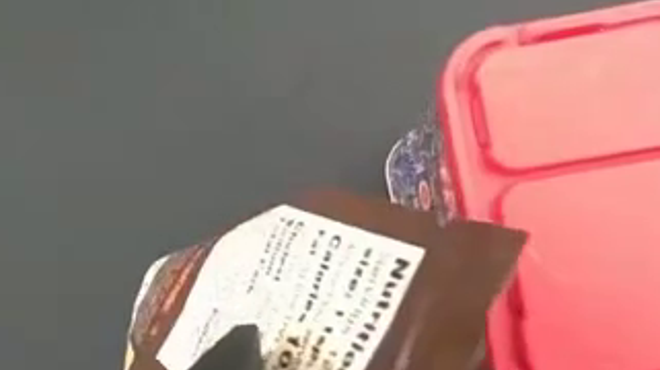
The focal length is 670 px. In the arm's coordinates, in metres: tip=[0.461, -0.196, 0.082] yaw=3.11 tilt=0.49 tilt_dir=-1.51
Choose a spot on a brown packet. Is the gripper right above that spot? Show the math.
Brown packet: pixel (362, 284)
Going straight down, the gripper lands at: (320, 351)
Gap right in the picture ≈ 0.005 m
Gap up in the picture ≈ 0.009 m
Picture right, in the arm's axes = (cos(yaw), sin(yaw)) = (cos(3.11), sin(3.11)) = (-1.000, 0.032)
Picture up, in the arm's axes = (-sin(yaw), cos(yaw)) = (-0.032, -1.000)
Move = gap right * picture right + gap up * picture up = 0.005 * (-1.000, 0.032) + 0.009 * (-0.032, -1.000) = (-0.005, -0.009) m
Goal = tip + move = (0.461, -0.196) + (-0.005, -0.009) = (0.456, -0.205) m
Length of the move = sqrt((-0.005)^2 + (-0.009)^2) = 0.010 m
Lined up (within 0.02 m)? 0.010 < 0.02, so yes
